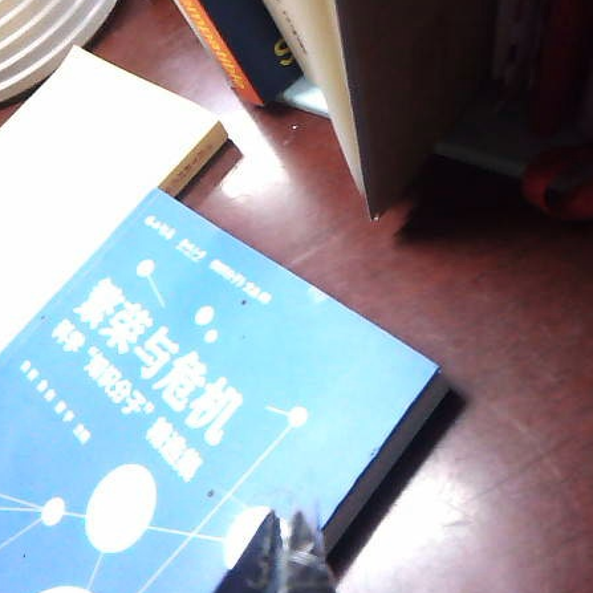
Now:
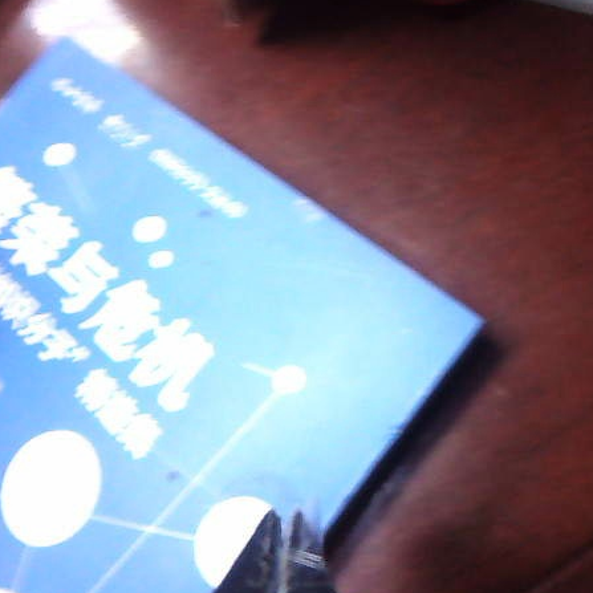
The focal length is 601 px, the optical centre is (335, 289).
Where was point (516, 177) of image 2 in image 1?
out of view
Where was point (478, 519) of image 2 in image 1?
out of view
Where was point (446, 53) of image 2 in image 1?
[567, 259]
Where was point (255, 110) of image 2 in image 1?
[393, 288]
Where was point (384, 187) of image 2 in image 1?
[501, 371]
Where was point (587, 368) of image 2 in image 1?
out of view
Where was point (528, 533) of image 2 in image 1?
out of view
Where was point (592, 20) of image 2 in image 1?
out of view
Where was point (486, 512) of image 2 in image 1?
out of view
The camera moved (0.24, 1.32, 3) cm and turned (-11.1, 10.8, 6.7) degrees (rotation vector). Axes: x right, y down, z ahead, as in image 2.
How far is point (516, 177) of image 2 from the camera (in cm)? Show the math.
Same point in image 1: out of view, so can't triangulate
Estimated depth ≈ 17.2 cm
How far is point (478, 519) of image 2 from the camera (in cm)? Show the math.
Same point in image 1: out of view, so can't triangulate
Estimated depth ≈ 15.0 cm
